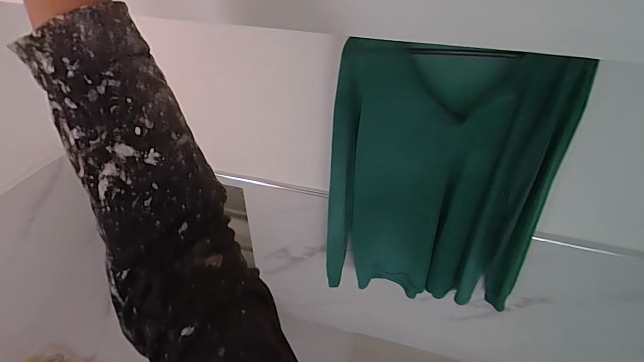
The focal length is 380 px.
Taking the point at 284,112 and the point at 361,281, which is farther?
the point at 361,281

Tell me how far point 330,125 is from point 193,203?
1.842 ft

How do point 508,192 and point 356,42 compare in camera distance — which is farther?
point 508,192

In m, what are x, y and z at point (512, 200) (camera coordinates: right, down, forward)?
(0.403, 0.042, 0.797)

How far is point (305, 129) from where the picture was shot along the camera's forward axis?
0.85 meters

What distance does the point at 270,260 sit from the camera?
1.27 meters

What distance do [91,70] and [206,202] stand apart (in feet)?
0.36

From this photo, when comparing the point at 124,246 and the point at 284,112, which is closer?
the point at 124,246

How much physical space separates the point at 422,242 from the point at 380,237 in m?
0.14

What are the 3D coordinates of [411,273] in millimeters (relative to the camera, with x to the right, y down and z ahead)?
(244, 253, 1029)

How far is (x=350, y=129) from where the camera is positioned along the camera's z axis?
0.79 meters

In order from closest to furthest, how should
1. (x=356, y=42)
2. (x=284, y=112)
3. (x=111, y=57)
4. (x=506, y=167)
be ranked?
(x=111, y=57), (x=356, y=42), (x=506, y=167), (x=284, y=112)

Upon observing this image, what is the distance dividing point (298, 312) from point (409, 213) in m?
0.55

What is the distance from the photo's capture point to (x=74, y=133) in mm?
247

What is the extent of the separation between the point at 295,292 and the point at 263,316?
1.02 metres

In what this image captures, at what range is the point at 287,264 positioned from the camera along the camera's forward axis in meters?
1.24

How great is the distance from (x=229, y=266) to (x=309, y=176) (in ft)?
2.18

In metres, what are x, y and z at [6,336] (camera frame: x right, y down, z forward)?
(-0.901, 0.444, 1.077)

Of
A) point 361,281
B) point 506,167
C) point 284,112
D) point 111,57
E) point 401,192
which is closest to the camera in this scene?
point 111,57

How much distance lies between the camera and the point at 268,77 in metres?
0.84

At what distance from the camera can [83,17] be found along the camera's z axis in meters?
0.23

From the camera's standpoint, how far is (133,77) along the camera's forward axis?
245 mm

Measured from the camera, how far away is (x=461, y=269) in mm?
972
